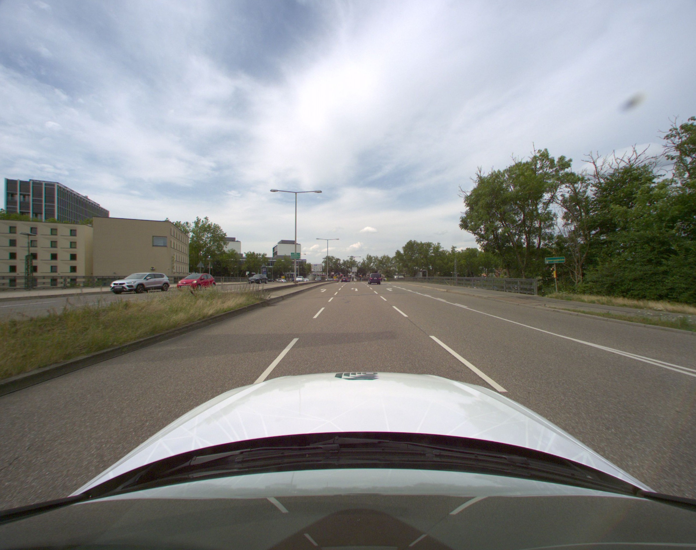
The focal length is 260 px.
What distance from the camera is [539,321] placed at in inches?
353

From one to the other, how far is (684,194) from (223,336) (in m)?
20.2

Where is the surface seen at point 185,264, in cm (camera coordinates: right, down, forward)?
(-4918, -258, 7639)

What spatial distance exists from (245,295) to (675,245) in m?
20.1

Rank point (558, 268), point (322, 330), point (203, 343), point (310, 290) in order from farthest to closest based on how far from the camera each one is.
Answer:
point (310, 290), point (558, 268), point (322, 330), point (203, 343)

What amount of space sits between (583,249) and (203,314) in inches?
808

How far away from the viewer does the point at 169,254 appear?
190 ft

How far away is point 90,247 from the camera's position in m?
63.0

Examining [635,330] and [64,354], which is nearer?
[64,354]

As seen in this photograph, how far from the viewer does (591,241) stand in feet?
53.0

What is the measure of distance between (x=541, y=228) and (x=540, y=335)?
16627mm

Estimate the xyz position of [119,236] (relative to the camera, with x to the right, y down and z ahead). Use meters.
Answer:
(-48.53, -7.51, 54.11)

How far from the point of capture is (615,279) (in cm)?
1330

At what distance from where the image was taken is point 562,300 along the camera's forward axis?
14.3 metres

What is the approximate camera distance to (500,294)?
58.6 ft

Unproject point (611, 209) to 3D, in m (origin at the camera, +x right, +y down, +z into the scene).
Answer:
(14.55, -3.54, 14.64)

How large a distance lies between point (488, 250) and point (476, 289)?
3520mm

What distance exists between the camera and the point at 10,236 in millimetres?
55583

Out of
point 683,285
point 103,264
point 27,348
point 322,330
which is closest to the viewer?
point 27,348

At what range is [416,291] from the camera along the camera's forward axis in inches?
912

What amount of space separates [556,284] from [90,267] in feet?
293

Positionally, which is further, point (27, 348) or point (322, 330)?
point (322, 330)

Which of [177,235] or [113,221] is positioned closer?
[113,221]
